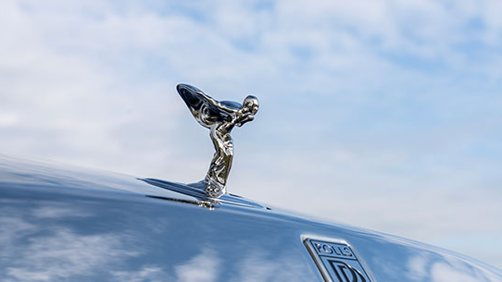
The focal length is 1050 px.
The chrome figurine at (218, 132) lies at roughly 31.3 inches from the camera.
